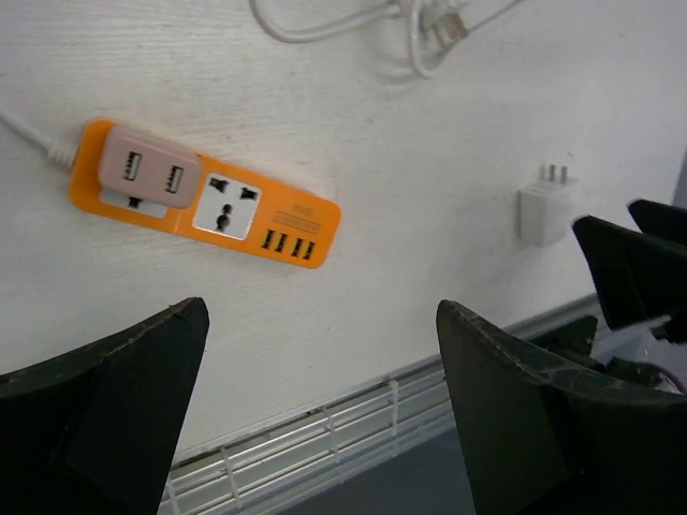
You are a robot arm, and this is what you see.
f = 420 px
Would the white adapter at <550, 201> make it through a 10 centimeters-wide passage? Return a boolean.
Answer:
True
Say the depth of the white adapter at <550, 201>. Report lengths in centimeters. Leave out the unit.
Answer:
39.6
What's your best estimate of how long the white adapter at <550, 201> is, in centimeters? Leave out the unit.
Answer:
8.1
